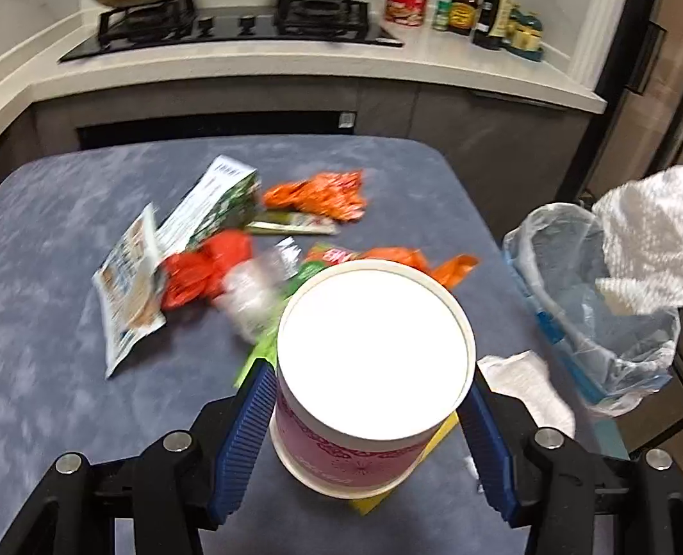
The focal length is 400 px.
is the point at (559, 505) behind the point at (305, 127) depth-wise no
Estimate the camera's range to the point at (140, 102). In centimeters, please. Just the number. 63.7
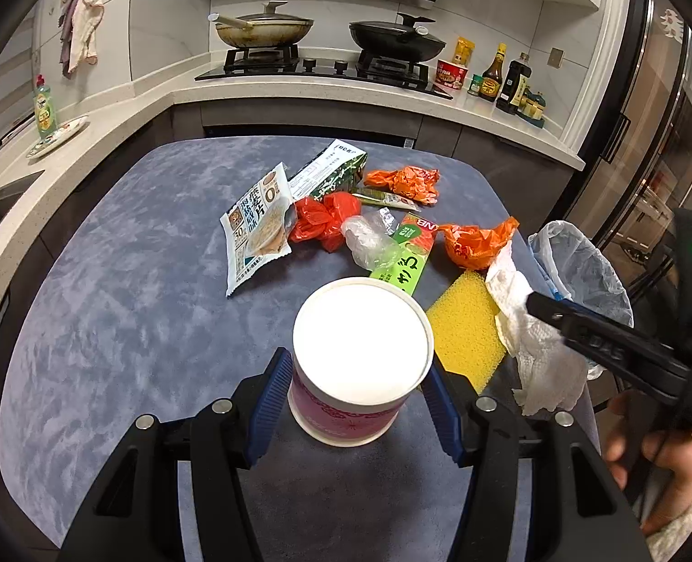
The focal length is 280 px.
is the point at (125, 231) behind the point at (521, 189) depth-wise no
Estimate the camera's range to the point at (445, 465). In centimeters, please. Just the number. 16.7
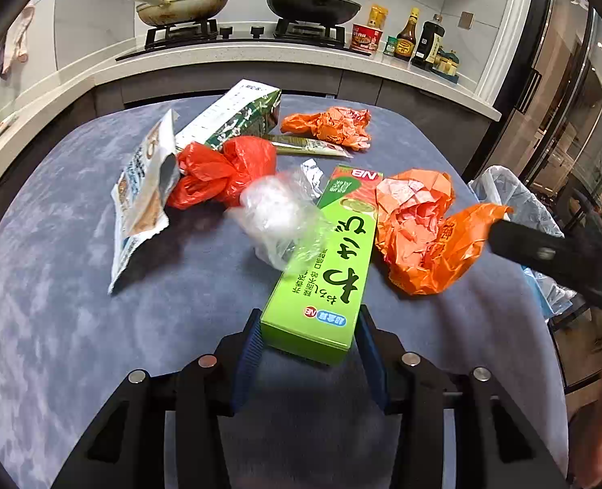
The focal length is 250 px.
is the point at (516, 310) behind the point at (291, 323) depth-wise yes
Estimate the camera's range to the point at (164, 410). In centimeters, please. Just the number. 6.2
